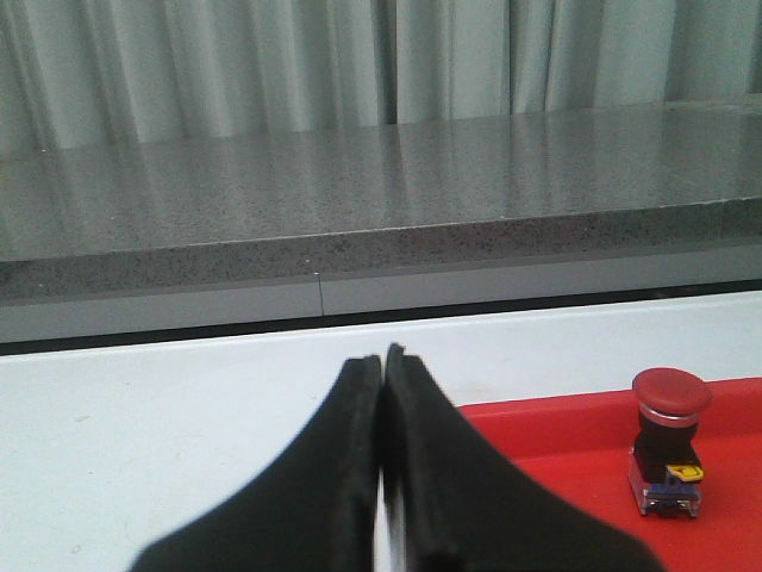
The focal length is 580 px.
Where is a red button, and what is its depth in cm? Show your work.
Location: (667, 441)
Edges: (667, 512), (672, 369)
Size in pixels = sqrt((672 - 667)**2 + (512 - 369)**2) = 143 px
True size ~ 8.0 cm
Distance from the camera = focal length * true size / size in pixels = 580 * 8.0 / 143 = 32.4 cm
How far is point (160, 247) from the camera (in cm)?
54.6
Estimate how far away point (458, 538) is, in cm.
6.2
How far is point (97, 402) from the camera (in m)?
0.49
